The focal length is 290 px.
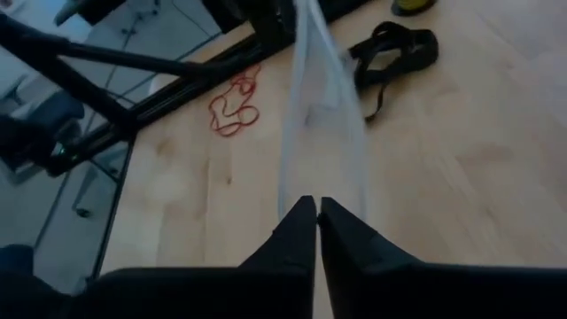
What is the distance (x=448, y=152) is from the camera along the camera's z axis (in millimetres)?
283

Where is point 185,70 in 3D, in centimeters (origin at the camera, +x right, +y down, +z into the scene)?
(-18.7, -16.8, 53.3)

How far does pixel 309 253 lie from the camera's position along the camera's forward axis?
64 millimetres

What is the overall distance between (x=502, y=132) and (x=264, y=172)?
0.264 m

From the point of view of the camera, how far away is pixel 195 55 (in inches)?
27.22

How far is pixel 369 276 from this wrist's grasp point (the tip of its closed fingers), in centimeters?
5.5

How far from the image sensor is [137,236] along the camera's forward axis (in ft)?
1.440

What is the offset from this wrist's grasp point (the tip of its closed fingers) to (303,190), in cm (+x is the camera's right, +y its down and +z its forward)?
(1.0, 1.7, 22.9)

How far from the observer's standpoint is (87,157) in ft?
2.238

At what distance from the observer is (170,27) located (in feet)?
10.557

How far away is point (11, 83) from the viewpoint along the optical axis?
5.572 feet

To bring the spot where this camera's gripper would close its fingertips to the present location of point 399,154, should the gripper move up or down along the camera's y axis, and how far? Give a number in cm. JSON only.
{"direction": "up", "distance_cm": 2.5}

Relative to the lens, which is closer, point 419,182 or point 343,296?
point 343,296

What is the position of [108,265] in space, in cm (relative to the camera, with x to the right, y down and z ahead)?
(-27.1, 16.0, 43.5)

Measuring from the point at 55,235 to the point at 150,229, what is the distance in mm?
2141

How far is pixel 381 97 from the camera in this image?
13.40 inches

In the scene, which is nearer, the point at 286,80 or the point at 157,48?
the point at 286,80

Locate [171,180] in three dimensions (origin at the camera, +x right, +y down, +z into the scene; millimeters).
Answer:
(-189, 32, 473)

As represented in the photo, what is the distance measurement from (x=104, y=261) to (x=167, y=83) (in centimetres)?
39.4

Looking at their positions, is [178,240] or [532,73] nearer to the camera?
[532,73]

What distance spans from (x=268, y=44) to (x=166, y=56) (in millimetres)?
2670

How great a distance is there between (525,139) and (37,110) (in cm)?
191.1

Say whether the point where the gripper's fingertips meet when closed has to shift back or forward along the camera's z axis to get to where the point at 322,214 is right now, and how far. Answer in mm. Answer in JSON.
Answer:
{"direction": "back", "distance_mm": 20}

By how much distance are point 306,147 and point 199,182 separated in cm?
18.0

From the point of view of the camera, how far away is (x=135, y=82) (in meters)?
2.843

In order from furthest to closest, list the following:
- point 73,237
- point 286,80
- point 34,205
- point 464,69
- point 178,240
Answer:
point 34,205, point 73,237, point 286,80, point 178,240, point 464,69

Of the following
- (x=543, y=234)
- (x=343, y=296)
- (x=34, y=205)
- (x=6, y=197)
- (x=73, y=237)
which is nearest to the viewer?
(x=343, y=296)
